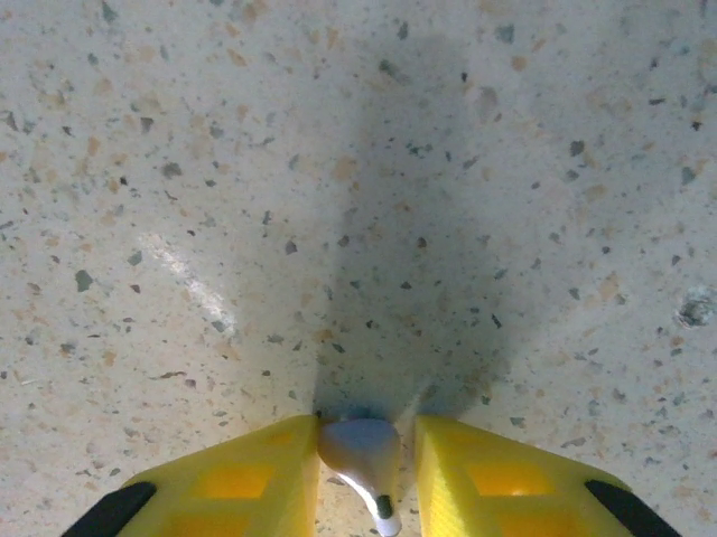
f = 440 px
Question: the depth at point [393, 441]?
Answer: approx. 8.5 centimeters

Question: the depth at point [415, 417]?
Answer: approx. 8.8 centimeters

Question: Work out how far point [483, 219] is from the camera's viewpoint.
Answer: approx. 7.7 centimeters

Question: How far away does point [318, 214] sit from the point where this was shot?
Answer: approx. 7.7 centimeters

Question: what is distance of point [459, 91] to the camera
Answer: approx. 7.0 centimeters

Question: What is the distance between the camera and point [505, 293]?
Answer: approx. 8.1 centimeters

